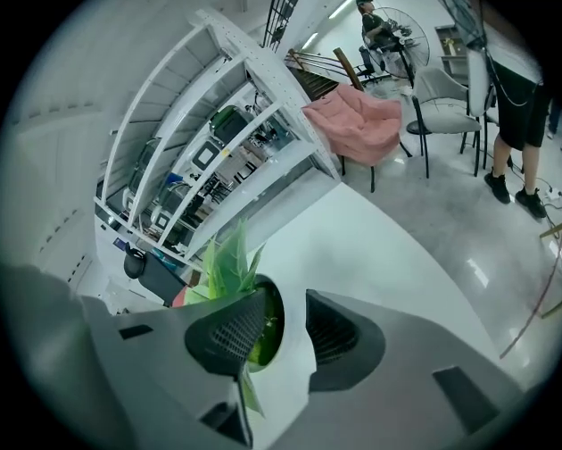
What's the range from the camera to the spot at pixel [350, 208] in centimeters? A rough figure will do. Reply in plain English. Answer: The z-distance from the camera to the spot at pixel [350, 208] is 24 cm.
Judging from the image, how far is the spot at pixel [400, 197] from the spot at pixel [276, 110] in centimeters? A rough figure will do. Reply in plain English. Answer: The spot at pixel [276, 110] lies at a distance from the spot at pixel [400, 197] of about 124 cm.
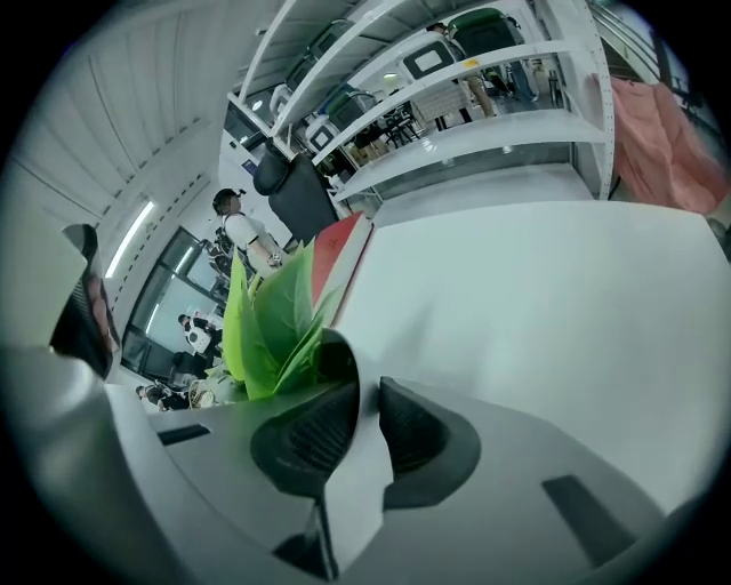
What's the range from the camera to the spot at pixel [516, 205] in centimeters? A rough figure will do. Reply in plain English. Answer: The z-distance from the camera to the spot at pixel [516, 205] is 20 cm.
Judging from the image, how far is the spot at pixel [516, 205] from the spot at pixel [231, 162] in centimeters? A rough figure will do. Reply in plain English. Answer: The spot at pixel [231, 162] lies at a distance from the spot at pixel [516, 205] of about 539 cm.
